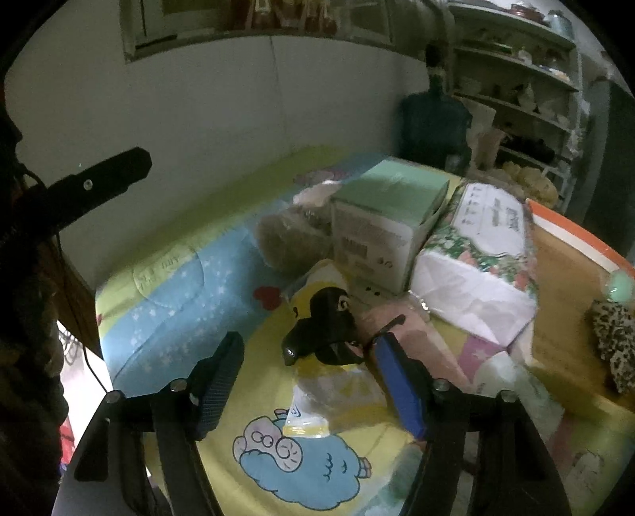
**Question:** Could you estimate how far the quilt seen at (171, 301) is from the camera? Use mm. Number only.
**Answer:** 199

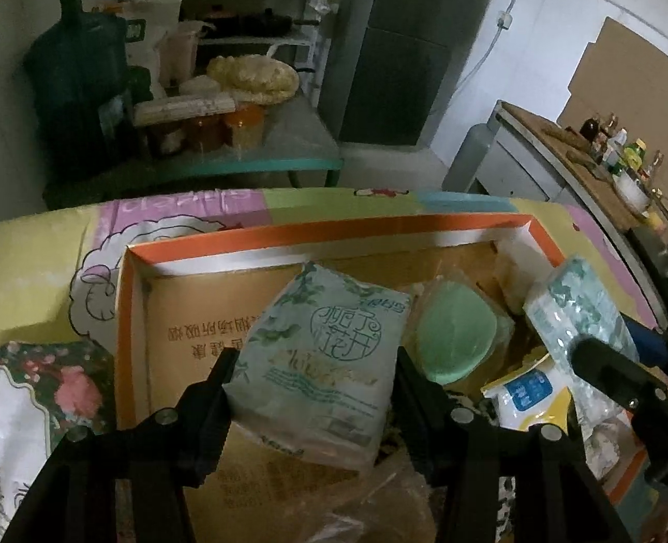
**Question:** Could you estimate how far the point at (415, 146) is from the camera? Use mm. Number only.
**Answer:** 2087

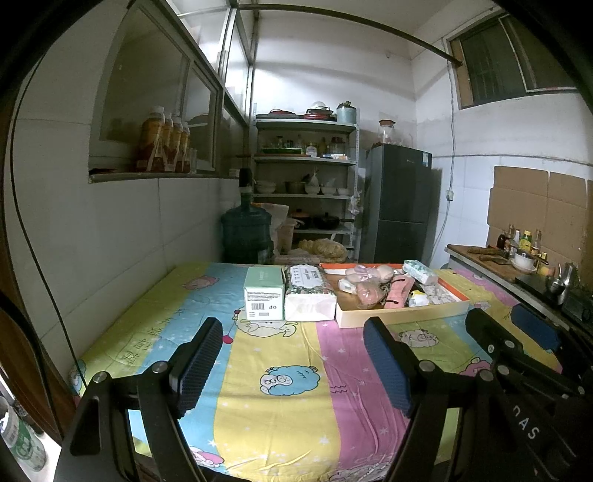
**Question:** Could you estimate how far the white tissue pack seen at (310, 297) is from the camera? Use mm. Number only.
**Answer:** 361

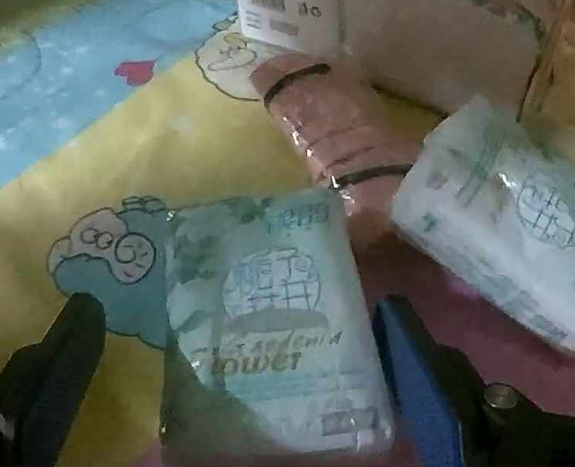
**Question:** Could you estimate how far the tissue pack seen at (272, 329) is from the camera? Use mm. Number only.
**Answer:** 108

